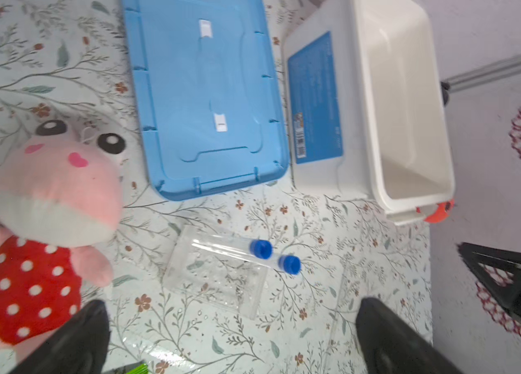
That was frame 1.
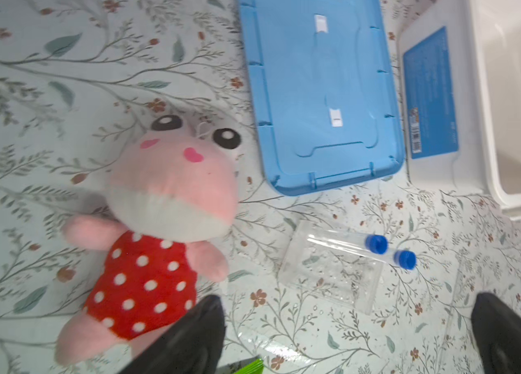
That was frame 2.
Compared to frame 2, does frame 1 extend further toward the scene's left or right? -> right
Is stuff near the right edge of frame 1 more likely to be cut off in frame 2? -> yes
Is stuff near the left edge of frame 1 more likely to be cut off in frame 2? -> no
